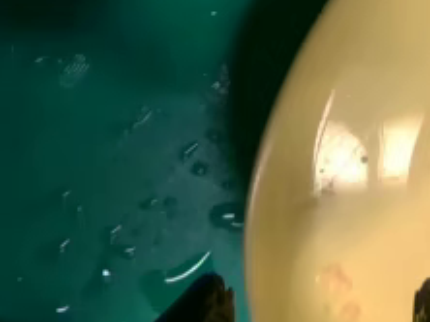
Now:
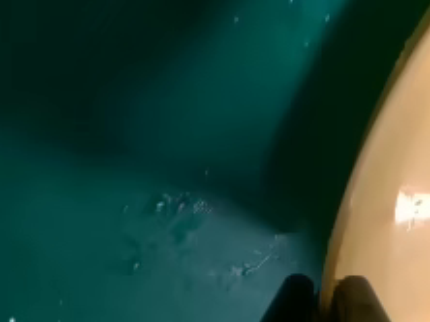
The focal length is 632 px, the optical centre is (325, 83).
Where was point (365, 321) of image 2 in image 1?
on the gripper
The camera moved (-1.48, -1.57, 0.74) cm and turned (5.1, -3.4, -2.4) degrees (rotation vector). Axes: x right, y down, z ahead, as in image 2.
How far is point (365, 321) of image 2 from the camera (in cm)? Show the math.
In image 1: it moves with the camera, so can't triangulate
Estimated depth ~ 7.7 cm
